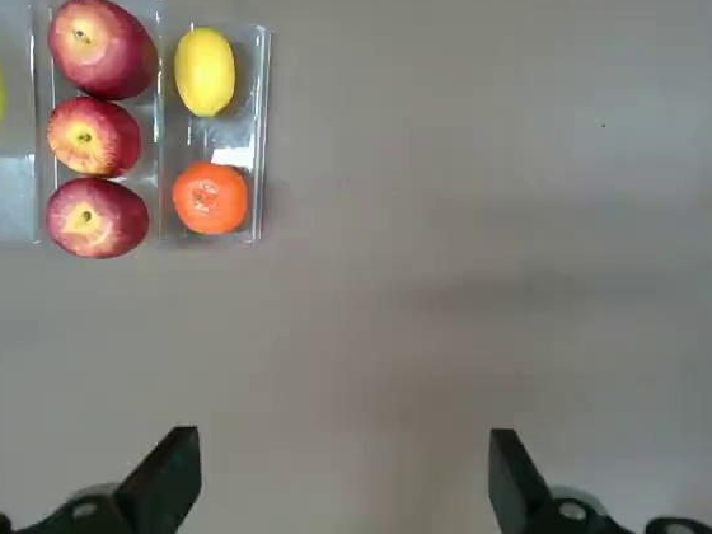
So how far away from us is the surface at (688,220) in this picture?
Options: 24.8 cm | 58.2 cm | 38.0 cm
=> 58.2 cm
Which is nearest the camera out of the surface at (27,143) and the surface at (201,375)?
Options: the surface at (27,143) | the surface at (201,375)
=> the surface at (27,143)
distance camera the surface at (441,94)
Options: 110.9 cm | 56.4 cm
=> 56.4 cm
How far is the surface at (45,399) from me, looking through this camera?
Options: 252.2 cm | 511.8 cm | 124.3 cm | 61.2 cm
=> 61.2 cm
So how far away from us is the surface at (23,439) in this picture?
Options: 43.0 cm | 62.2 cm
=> 62.2 cm
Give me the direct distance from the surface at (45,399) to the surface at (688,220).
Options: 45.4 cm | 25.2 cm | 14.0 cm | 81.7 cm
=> 81.7 cm
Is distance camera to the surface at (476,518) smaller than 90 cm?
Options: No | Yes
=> Yes
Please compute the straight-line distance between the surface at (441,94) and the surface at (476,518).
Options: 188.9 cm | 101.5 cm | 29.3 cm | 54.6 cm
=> 54.6 cm
